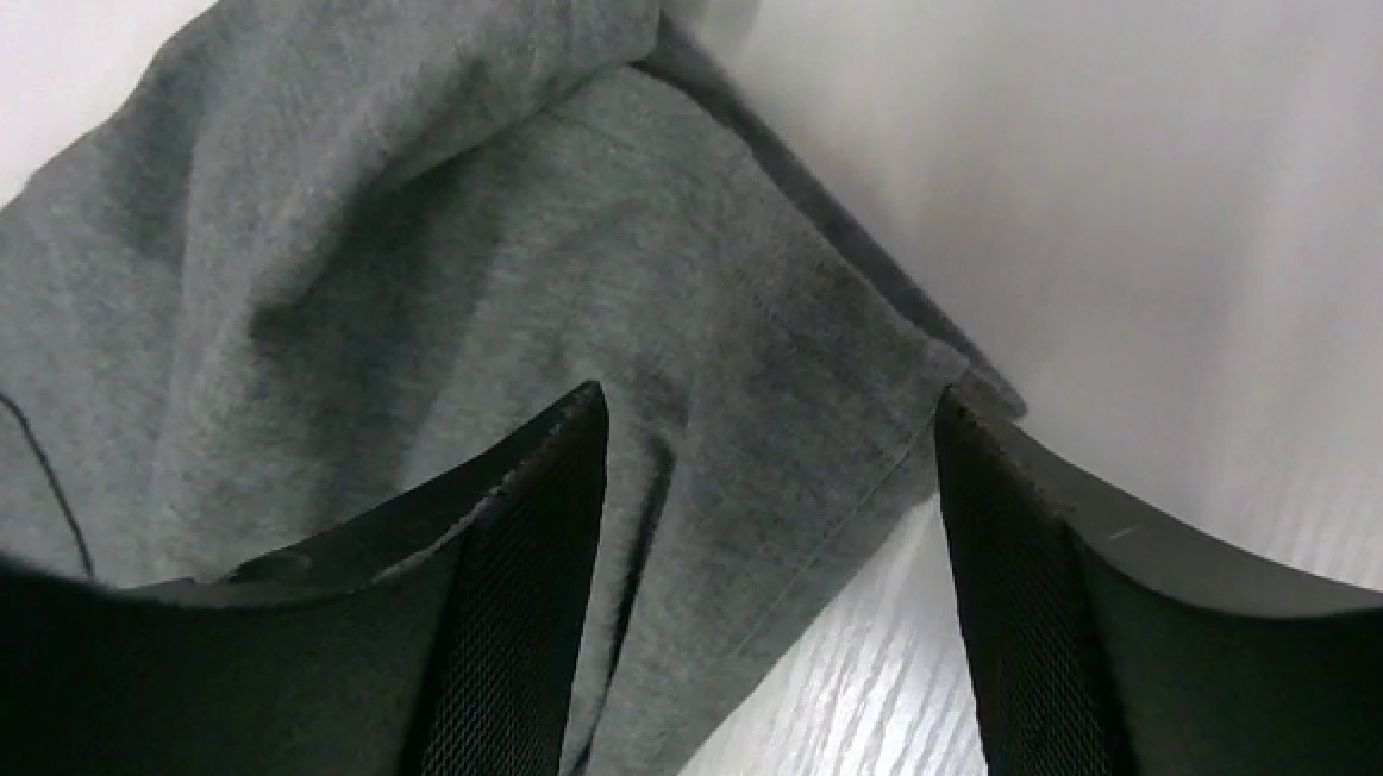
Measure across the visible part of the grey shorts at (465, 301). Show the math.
True size: about 17.2 cm
Edge pixels: (190, 22), (796, 638)
Apparent size = sqrt((796 - 190)^2 + (638 - 22)^2) = 864 px
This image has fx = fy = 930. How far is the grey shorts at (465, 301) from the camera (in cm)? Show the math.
Distance = focal length * true size / apparent size = 930 * 17.2 / 864 = 18.5 cm
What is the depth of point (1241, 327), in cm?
14.5
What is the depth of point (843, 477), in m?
0.151
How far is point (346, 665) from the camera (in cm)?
6.2
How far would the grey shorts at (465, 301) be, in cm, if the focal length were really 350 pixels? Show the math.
Distance = focal length * true size / apparent size = 350 * 17.2 / 864 = 7.0 cm
